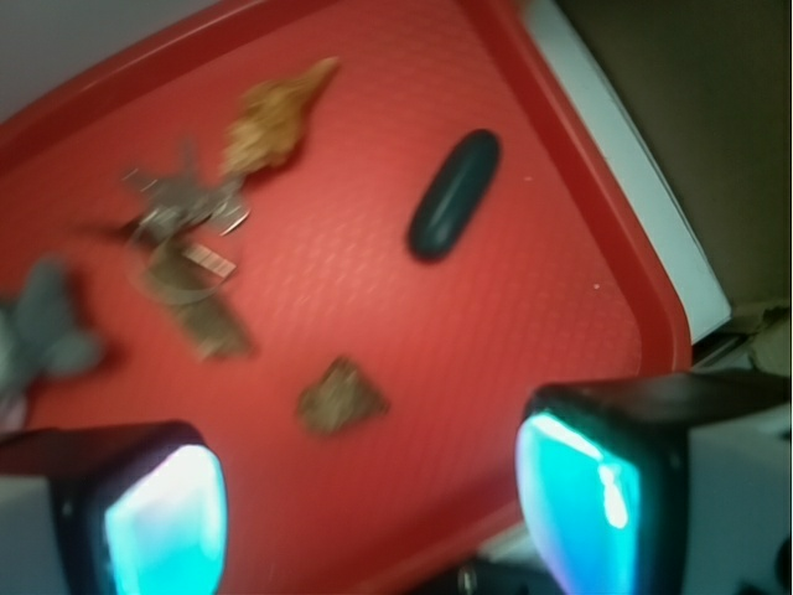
Operator: How long would the pickle at (454, 193) be if I held it up to a ruler?
a: 51.1 centimeters
b: 14.8 centimeters
c: 27.5 centimeters
d: 7.9 centimeters
Robot: d
Operator: Distance of the pickle at (454, 193) from the lens?
a: 10.8 centimeters
b: 15.2 centimeters
c: 21.4 centimeters
Robot: c
Operator: How wide should I open the fingers to get around the pickle at (454, 193)?
a: 10.4 centimeters
b: 20.0 centimeters
c: 2.8 centimeters
d: 5.4 centimeters
Robot: c
